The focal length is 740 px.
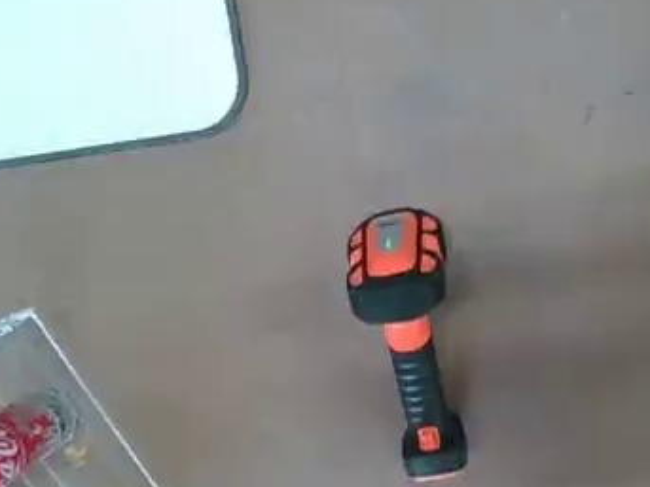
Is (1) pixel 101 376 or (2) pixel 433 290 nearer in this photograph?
(2) pixel 433 290

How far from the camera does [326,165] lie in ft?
1.916

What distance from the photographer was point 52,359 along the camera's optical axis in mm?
650

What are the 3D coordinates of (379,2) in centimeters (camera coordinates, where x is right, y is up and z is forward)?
(4.2, 18.0, 56.0)

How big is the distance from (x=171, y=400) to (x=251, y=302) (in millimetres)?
113

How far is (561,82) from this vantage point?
540 mm

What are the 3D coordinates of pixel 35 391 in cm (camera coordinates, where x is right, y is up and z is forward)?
(-24.4, -12.7, 65.5)

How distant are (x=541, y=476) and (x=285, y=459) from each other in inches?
8.51

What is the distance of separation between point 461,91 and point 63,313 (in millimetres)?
375

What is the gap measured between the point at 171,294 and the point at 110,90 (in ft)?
0.550

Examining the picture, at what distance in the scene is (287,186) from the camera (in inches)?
23.32

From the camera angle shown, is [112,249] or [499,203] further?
[112,249]

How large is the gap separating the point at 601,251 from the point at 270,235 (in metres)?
0.263

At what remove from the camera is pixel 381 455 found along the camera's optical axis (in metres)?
0.607

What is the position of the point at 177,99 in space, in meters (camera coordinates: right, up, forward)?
(-0.112, 0.111, 0.597)

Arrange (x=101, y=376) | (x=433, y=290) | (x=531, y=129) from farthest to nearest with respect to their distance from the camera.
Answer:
(x=101, y=376) → (x=531, y=129) → (x=433, y=290)

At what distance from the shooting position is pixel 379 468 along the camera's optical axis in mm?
608

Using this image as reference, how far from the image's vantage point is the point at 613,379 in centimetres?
56.0

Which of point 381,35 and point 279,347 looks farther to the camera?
point 279,347

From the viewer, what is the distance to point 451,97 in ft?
1.831

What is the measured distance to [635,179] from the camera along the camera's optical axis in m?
0.538

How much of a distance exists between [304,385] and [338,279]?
0.311 feet

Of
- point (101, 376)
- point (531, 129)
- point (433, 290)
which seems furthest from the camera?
point (101, 376)
